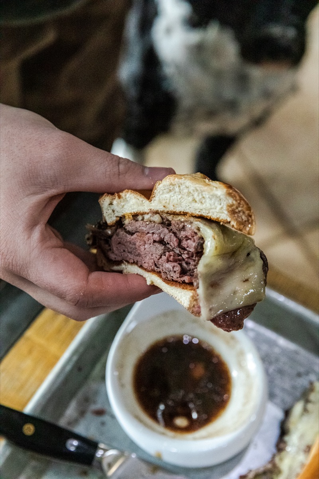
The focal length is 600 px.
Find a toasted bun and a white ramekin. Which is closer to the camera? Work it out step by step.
Toasted bun: pixel (184, 201), depth: about 29.3 cm
White ramekin: pixel (213, 433), depth: about 36.4 cm
Compare the depths: 29.3 < 36.4
Closer: toasted bun
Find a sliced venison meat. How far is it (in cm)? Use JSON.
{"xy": [154, 246], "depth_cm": 31.8}
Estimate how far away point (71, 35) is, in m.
0.44
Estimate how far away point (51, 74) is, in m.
0.45
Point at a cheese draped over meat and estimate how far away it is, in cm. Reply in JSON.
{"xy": [227, 270], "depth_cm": 30.2}
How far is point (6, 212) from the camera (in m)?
0.31
